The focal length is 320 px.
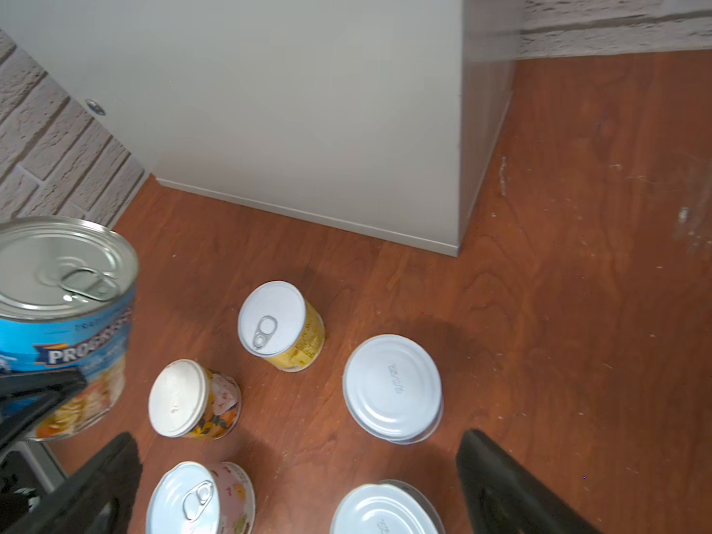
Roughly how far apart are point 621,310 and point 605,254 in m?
0.050

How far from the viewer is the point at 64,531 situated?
56 mm

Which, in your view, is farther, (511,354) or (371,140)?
(511,354)

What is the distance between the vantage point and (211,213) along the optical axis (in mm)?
498

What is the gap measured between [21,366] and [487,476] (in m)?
0.212

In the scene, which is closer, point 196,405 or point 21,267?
point 21,267

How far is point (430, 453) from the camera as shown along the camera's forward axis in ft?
0.967

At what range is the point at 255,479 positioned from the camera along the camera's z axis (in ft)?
1.024

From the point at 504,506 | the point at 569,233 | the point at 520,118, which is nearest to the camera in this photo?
the point at 504,506

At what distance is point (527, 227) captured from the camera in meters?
0.367

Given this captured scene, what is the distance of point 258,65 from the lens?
237 millimetres

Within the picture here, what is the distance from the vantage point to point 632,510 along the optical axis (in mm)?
261

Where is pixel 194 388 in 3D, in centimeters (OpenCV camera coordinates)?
(-15.4, 10.8, 28.7)

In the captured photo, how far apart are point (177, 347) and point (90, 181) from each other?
42.7cm

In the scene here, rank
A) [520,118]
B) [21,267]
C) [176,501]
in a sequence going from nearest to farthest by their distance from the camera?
[21,267] < [176,501] < [520,118]

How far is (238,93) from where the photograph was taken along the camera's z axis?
0.893 ft

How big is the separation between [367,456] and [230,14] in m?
0.349

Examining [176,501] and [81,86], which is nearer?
[176,501]

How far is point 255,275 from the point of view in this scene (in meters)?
0.422

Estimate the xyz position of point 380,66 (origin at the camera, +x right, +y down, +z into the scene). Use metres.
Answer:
(0.014, -0.116, 0.205)

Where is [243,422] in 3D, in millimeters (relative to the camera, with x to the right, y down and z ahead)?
(-124, 159, 339)

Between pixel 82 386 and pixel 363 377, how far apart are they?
19.6cm

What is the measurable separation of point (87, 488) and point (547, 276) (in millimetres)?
365
